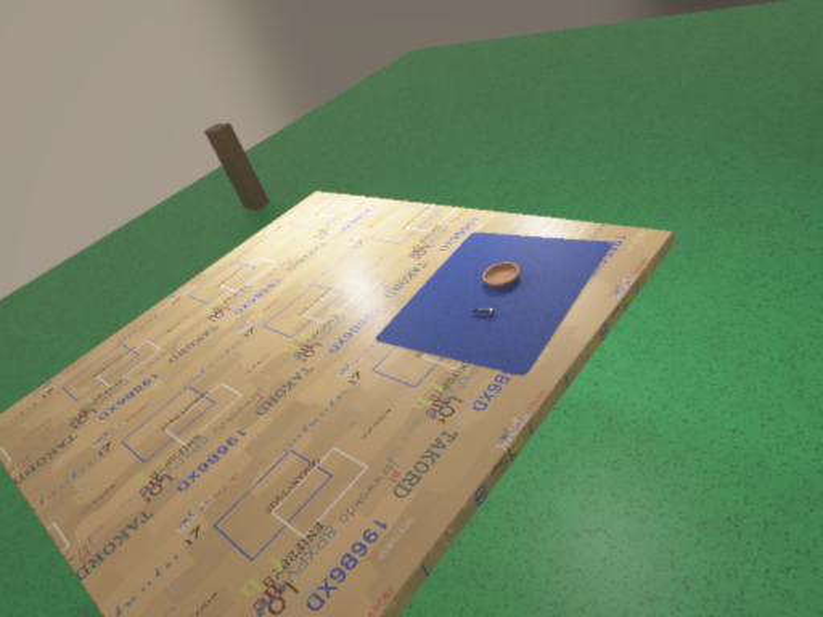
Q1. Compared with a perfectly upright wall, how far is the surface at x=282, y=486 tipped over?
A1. 90 deg.

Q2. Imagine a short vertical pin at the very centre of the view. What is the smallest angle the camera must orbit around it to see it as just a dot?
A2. 56 deg.

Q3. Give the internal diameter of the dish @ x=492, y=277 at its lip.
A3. 5.8 cm.

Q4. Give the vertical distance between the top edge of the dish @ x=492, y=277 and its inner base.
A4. 0.8 cm.

